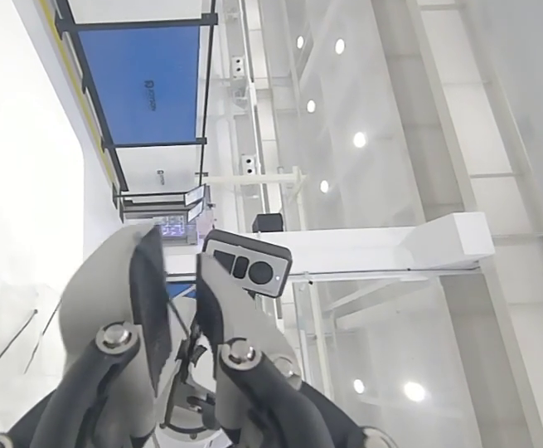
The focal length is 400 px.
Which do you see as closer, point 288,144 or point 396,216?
point 396,216

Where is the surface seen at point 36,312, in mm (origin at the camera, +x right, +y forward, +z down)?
(-286, 403, 108)

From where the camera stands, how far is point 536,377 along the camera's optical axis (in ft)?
10.027

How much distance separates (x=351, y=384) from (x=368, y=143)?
9.599 ft

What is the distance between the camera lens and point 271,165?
5946 mm

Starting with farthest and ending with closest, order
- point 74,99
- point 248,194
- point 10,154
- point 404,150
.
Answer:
point 248,194
point 404,150
point 74,99
point 10,154

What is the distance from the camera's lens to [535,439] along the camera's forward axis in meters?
2.945

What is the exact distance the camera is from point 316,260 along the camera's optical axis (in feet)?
11.811

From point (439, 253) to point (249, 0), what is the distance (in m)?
4.703

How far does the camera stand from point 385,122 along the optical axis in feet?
14.947

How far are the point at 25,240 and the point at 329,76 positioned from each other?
557.7 centimetres

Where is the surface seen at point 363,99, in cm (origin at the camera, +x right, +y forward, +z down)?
(101.8, 489.3, -143.4)

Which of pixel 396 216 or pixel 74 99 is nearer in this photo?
pixel 74 99

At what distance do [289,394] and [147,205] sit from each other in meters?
3.650

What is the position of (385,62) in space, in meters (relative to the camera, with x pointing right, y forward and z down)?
(1.154, 4.534, -1.700)

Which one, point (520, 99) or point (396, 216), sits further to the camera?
point (396, 216)

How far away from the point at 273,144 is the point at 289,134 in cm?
28.3

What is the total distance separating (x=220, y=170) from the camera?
218.94 inches

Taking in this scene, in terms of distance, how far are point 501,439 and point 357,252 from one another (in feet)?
5.994

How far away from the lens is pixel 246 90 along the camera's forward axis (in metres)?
5.903

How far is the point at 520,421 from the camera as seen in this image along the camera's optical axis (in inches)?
128.44

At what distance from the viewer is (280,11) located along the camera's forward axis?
6055 mm

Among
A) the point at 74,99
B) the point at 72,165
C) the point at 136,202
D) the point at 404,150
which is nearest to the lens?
the point at 72,165
